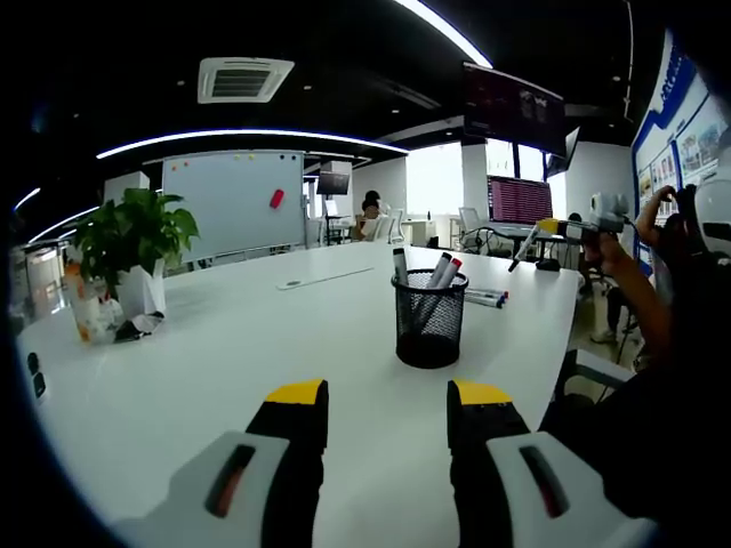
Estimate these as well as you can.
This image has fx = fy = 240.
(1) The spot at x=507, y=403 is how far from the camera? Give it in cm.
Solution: 7.8 cm.
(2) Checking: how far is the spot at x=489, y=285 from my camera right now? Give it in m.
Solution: 0.549 m.
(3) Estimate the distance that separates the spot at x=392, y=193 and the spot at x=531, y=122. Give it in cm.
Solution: 531.5 cm.
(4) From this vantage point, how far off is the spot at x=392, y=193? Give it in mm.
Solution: 5880 mm.
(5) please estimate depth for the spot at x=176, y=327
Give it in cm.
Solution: 34.2 cm.
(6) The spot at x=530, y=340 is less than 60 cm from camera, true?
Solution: Yes.
